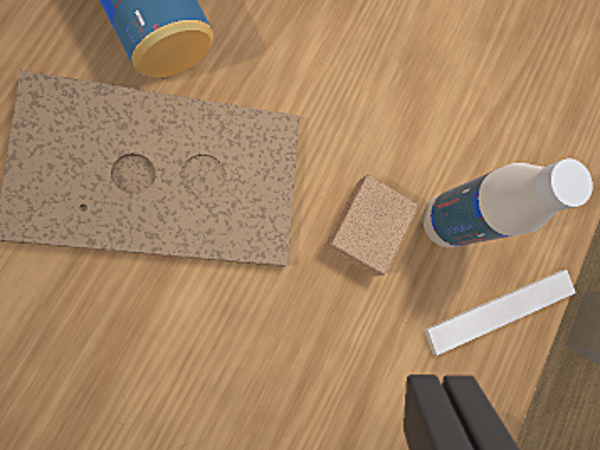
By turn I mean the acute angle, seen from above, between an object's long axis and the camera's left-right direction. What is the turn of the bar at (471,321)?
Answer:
~20 deg
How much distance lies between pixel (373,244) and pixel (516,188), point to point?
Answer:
~12cm
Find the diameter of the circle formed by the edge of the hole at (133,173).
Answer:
~3cm
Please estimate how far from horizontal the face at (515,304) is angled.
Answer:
~1 deg
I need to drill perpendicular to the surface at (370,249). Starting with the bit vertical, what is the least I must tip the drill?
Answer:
~0 deg
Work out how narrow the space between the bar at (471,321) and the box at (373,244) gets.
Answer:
~7cm
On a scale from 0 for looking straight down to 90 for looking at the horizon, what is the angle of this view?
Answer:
~15 deg
